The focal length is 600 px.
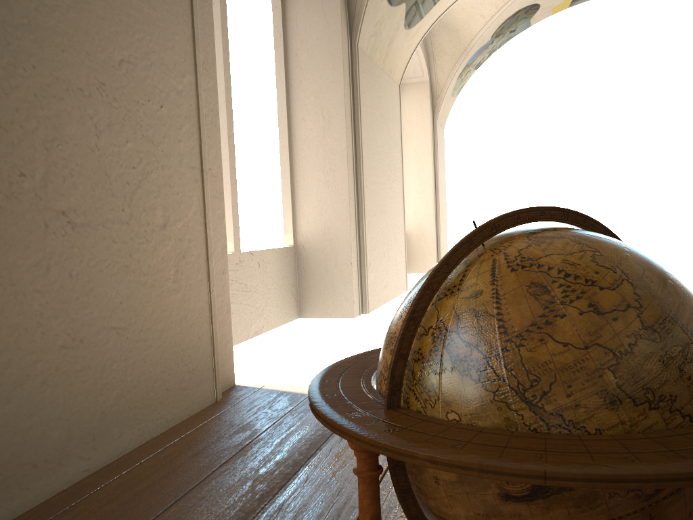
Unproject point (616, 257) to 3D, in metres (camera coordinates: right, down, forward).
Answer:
(0.62, -0.03, 1.38)

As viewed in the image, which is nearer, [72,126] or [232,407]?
[72,126]

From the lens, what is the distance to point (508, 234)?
5.06ft

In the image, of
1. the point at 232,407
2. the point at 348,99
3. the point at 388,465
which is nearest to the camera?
the point at 388,465

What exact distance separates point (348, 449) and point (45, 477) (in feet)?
5.69

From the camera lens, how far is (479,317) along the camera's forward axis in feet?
4.37

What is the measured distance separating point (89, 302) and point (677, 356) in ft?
10.7

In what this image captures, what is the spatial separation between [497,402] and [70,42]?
3374 millimetres

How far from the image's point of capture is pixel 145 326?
4.13 metres

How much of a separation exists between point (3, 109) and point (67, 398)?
160cm

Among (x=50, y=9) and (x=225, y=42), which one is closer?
(x=50, y=9)

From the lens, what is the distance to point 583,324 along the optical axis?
125 centimetres

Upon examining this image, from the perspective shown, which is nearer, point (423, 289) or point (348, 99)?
point (423, 289)

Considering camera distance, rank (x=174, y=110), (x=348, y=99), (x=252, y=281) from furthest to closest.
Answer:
(x=348, y=99) > (x=252, y=281) > (x=174, y=110)

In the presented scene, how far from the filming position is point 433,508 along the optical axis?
4.69 ft

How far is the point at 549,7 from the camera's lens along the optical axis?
16.3m

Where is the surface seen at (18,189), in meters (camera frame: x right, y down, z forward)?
(-1.71, -0.43, 3.13)

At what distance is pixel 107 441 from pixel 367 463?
9.51ft

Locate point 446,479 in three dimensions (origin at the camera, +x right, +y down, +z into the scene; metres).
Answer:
(0.22, 0.46, 1.34)

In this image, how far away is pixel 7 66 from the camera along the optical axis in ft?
10.1

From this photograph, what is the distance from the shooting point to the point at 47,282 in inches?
130

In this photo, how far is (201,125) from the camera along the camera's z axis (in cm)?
485

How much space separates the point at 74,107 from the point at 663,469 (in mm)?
3545
